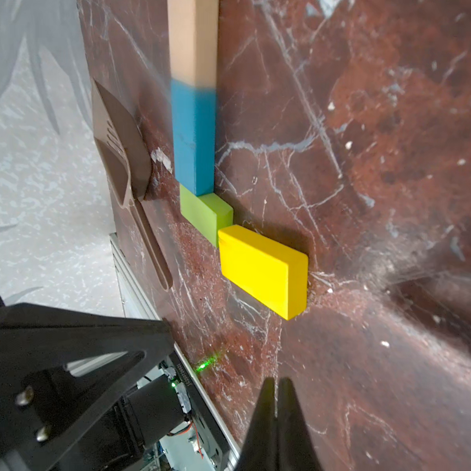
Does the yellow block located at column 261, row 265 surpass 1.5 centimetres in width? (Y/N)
Y
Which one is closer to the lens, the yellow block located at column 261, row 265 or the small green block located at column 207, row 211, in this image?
It's the yellow block.
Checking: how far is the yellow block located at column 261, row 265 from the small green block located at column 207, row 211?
I'd say 5.7 centimetres.
